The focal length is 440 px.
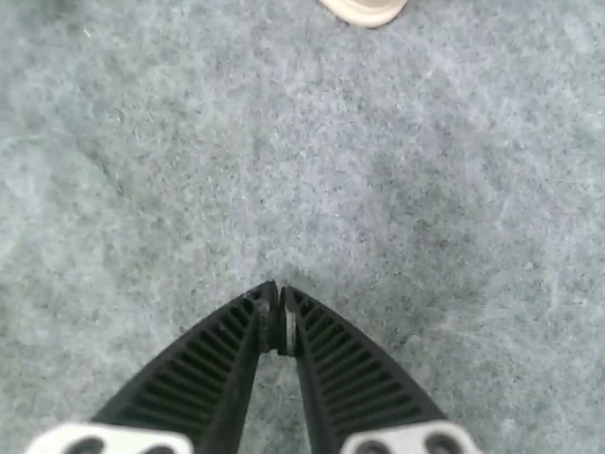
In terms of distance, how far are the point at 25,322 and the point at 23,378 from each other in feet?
0.049

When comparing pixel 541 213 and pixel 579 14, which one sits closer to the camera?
pixel 541 213

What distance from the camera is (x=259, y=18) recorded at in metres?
0.156

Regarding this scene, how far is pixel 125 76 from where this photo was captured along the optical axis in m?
0.141

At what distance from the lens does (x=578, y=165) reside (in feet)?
0.621

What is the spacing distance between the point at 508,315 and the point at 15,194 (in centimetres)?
17.4

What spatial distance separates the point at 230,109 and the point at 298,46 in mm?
36

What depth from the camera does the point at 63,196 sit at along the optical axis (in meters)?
0.131

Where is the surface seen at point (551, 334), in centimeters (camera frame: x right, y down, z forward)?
(10.0, 4.3, 17.4)

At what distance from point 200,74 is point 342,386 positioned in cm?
11.1

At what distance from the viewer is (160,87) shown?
143mm

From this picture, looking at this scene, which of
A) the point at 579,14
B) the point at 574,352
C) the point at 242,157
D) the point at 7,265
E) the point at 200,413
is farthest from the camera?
the point at 579,14

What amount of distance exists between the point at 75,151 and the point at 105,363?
0.208 ft

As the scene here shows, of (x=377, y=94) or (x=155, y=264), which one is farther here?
(x=377, y=94)

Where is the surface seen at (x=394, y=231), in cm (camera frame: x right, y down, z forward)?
(3.4, 0.2, 16.2)

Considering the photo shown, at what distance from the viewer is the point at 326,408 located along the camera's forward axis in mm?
84

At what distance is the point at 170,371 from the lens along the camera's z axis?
0.090m

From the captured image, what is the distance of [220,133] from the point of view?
14.8cm

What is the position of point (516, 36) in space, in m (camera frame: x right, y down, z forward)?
(0.093, -0.083, 0.189)

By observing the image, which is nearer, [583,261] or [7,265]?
[7,265]

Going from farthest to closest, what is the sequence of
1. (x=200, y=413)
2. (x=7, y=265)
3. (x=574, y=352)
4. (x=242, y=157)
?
(x=574, y=352) > (x=242, y=157) > (x=7, y=265) > (x=200, y=413)

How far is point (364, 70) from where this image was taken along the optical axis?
16.6cm

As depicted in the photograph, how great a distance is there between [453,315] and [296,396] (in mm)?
66
